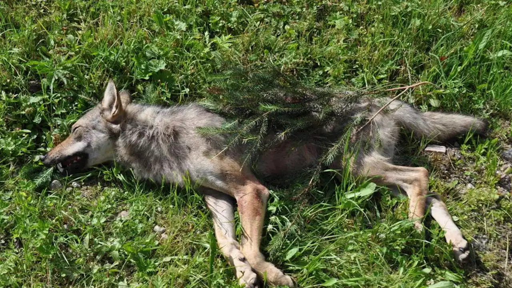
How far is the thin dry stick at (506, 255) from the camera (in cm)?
452.3
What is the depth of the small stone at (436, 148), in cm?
528.9
